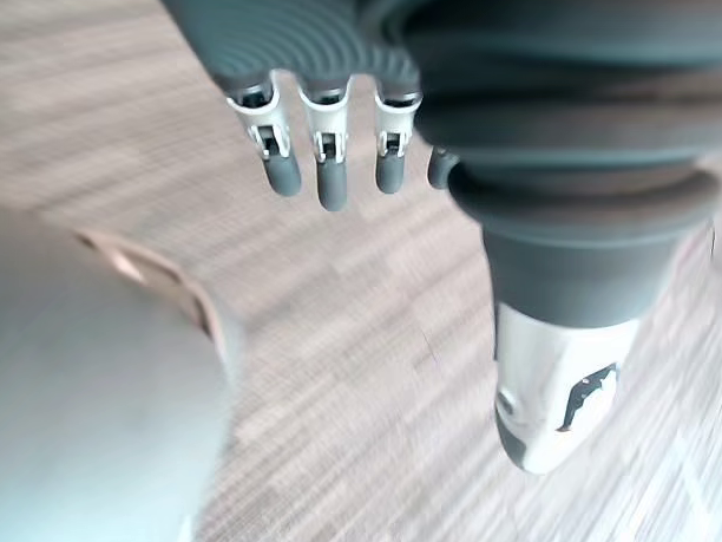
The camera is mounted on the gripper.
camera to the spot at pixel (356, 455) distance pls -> Roughly 70 centimetres.
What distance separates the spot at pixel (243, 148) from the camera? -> The depth is 59 centimetres.
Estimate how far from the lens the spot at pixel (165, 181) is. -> Somewhere near 54 centimetres.
